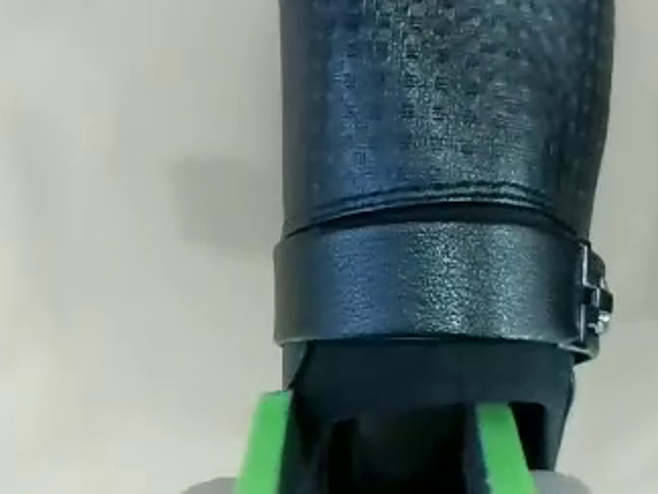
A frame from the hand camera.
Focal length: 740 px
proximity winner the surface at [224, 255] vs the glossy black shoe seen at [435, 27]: the glossy black shoe seen at [435, 27]
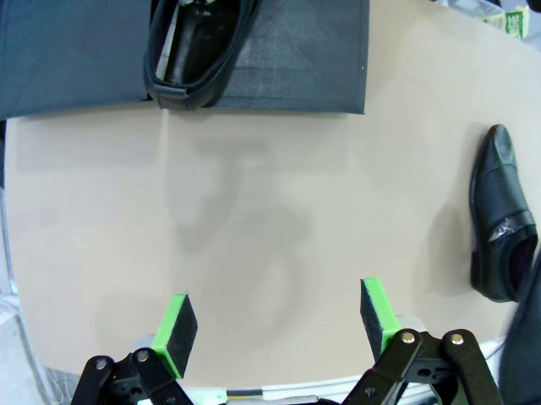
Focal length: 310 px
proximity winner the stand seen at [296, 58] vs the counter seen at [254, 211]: the stand
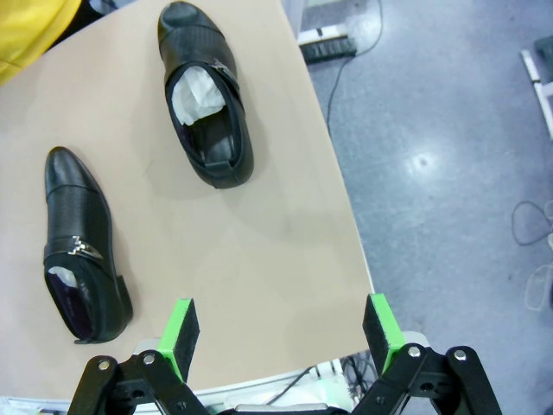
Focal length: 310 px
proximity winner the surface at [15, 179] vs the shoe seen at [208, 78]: the shoe seen at [208, 78]
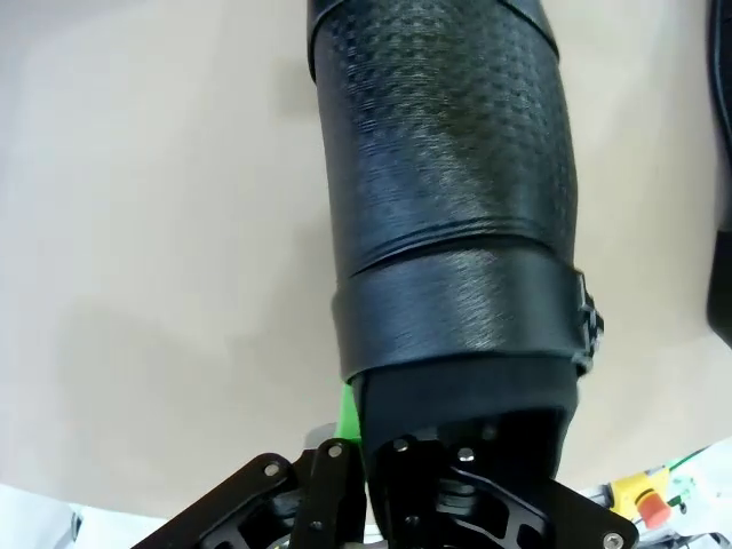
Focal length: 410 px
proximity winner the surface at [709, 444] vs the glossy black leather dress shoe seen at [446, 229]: the glossy black leather dress shoe seen at [446, 229]
